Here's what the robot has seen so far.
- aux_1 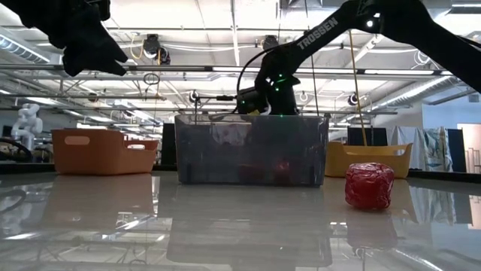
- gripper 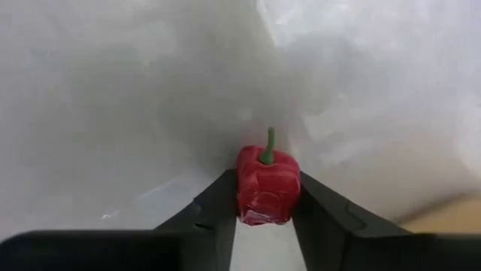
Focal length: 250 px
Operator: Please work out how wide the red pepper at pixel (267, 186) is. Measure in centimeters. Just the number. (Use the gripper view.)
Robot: 2.3
